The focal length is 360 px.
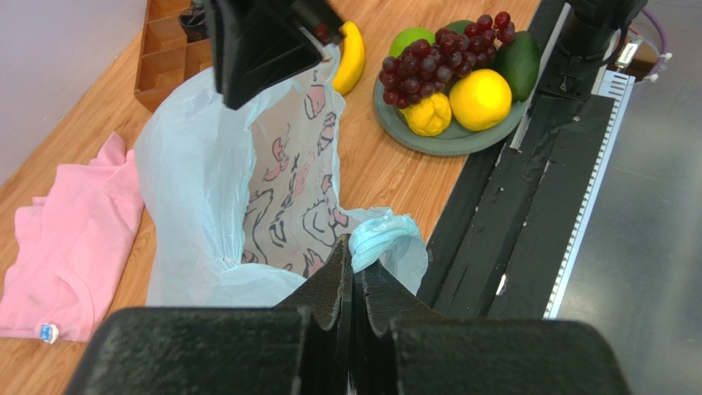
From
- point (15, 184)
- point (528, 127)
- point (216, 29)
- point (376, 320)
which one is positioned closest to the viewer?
point (376, 320)

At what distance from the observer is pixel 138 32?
72.6cm

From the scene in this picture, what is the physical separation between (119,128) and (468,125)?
1.950 ft

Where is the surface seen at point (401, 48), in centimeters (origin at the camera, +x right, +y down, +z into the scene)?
(6.4, -21.3, 49.3)

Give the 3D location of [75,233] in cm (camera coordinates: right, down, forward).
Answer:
(-42.5, 4.9, 53.3)

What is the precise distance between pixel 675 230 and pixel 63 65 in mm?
973

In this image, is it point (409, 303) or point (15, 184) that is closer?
point (409, 303)

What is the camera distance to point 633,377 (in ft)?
1.212

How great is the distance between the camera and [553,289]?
0.414m

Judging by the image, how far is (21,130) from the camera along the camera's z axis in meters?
0.618

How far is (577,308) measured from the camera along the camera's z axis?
0.402 meters

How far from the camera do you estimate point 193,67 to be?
63.0cm

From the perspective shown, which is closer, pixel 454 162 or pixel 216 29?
pixel 216 29

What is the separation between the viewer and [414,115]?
0.474m

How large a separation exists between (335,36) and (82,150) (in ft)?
2.024

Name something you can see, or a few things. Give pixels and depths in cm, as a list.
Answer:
- tag [48, 333]: 46.9 cm
- banana [352, 53]: 56.6 cm

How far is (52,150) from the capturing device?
25.00 inches

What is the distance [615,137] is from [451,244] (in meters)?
0.266
